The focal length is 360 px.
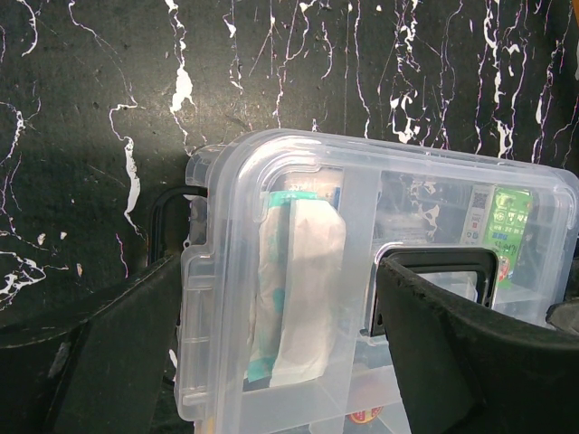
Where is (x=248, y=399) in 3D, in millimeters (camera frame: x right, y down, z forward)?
(-15, 75, 147)

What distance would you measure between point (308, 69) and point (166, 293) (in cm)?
20.2

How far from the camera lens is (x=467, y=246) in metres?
0.175

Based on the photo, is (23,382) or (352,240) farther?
(352,240)

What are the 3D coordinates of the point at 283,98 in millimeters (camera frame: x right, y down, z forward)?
(0, -89, 259)

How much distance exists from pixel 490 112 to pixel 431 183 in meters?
0.246

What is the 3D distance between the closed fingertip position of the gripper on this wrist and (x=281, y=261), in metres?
0.003

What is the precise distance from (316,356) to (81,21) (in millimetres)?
225

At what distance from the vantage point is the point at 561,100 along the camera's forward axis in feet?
1.258

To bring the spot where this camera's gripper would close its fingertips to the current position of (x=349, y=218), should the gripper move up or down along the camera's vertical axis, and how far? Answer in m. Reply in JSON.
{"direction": "up", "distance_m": 0.019}

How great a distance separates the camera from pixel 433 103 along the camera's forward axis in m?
0.314

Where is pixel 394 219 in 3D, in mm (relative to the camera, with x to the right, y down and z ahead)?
(50, 0, 157)

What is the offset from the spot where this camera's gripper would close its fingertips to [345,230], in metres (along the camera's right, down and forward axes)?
(0.029, -0.014, 0.005)

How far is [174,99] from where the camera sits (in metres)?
0.230

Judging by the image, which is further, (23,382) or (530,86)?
(530,86)

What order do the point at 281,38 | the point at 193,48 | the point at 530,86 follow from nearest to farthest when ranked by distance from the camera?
the point at 193,48 → the point at 281,38 → the point at 530,86

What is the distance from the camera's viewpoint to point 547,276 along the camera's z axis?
20.8 centimetres

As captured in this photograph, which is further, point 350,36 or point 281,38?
point 350,36

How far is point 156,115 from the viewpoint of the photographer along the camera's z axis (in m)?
0.227

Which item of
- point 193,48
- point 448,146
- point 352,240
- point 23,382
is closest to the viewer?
point 23,382

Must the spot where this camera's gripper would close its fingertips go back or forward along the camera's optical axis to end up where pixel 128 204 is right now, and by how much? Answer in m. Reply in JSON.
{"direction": "forward", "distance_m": 0.082}

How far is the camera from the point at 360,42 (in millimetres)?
274

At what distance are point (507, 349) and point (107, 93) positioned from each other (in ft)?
0.767

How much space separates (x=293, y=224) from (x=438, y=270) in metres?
0.076

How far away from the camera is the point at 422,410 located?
98 millimetres

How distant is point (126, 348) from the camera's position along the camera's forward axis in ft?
0.316

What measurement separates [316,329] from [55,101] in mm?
194
